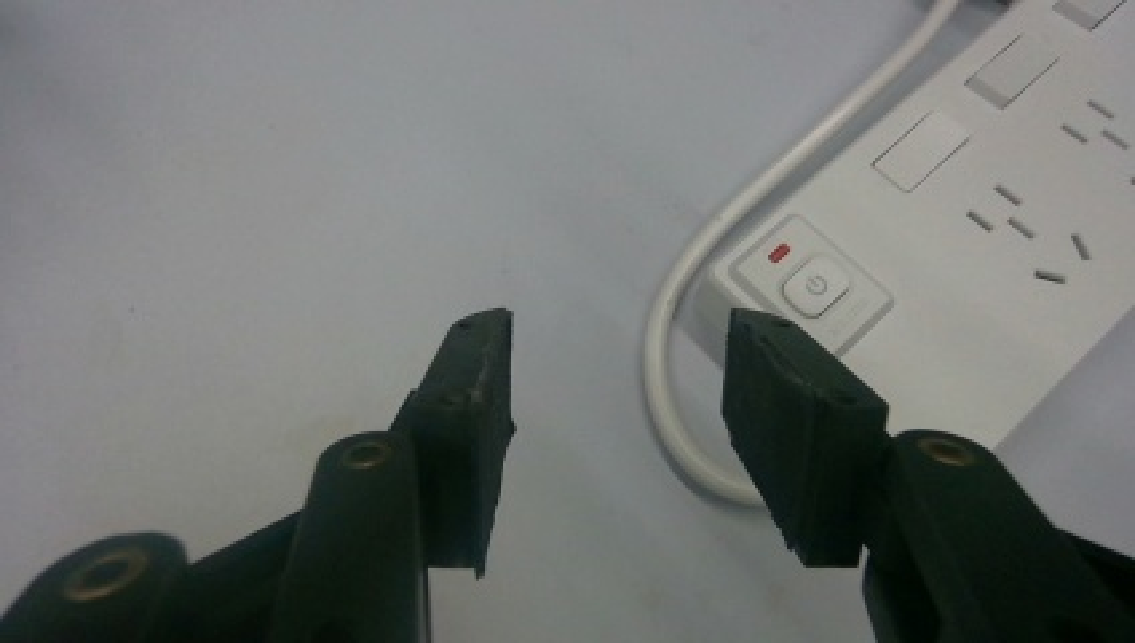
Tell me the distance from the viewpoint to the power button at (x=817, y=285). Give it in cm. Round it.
16cm

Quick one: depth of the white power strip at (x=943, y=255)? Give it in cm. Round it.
16cm

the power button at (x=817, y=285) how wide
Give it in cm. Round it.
1cm

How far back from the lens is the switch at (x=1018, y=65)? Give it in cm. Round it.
18cm

